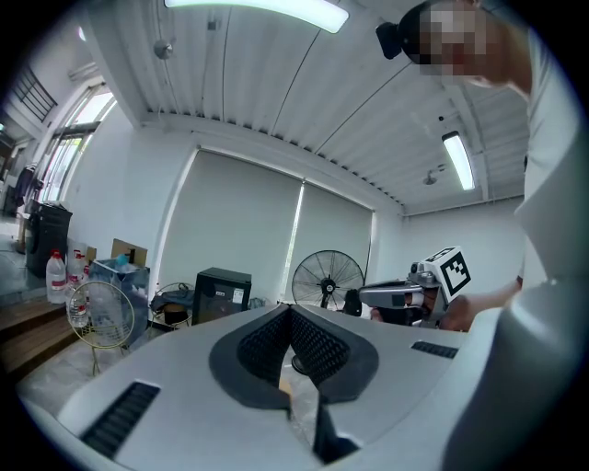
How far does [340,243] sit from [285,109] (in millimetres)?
2020

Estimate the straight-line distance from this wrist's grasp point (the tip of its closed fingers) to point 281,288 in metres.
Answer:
1.914

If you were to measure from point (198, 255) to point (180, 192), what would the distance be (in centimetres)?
84.6

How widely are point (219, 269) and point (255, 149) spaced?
1.601m

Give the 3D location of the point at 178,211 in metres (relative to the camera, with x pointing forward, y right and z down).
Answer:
(1.453, -1.436, -0.302)

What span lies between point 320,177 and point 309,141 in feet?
1.852

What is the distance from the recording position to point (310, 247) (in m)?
2.070

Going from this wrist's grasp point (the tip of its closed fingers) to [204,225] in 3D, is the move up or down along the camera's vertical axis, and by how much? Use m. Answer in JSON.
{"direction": "up", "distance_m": 0.169}

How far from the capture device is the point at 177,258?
1.415 metres

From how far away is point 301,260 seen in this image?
6.607ft

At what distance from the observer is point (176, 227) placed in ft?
4.709

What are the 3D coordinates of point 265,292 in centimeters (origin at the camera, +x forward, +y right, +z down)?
(181.0, -36.6, 79.6)

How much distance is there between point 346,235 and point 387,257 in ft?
3.279

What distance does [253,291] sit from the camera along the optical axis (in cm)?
175.3

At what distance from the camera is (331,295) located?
55.96 inches

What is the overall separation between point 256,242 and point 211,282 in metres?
0.986

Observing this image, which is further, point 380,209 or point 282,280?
point 380,209

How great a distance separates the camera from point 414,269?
0.205 metres

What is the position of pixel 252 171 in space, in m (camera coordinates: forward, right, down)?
(1.851, -0.566, -0.910)

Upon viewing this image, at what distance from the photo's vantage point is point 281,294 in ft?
6.157

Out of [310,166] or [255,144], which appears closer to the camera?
[255,144]

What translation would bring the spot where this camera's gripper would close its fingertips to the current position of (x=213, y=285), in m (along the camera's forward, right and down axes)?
(0.749, -0.556, 0.298)

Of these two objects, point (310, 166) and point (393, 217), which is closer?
point (310, 166)

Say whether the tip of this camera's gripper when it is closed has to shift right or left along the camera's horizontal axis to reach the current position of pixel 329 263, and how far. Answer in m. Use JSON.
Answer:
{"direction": "right", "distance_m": 0.393}

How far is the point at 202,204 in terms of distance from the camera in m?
1.577
